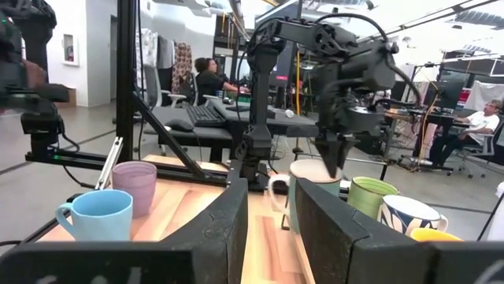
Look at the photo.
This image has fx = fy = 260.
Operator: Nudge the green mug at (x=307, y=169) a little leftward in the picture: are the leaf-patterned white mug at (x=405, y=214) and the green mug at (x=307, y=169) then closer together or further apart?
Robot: further apart
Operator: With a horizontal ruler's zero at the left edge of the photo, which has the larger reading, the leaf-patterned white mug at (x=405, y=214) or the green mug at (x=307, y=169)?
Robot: the leaf-patterned white mug
